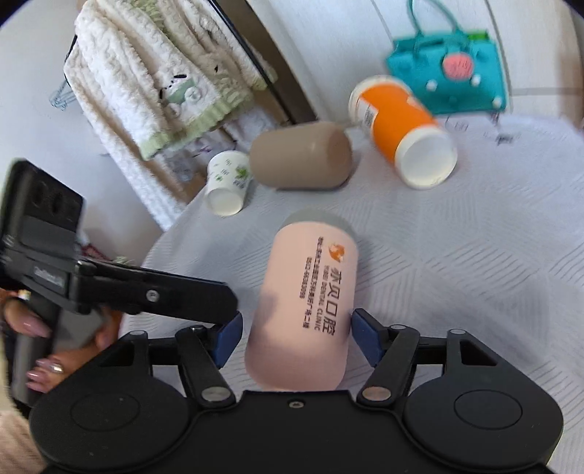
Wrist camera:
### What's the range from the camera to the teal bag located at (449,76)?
Estimated at 46.4 centimetres.

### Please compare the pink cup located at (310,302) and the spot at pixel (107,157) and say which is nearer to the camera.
The closer one is the pink cup located at (310,302).

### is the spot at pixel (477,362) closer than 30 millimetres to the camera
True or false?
False.

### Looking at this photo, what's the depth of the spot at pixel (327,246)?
About 15.1 centimetres.

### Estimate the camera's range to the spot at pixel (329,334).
Around 11.9 centimetres.

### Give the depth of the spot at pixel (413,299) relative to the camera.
17.5 centimetres or so.

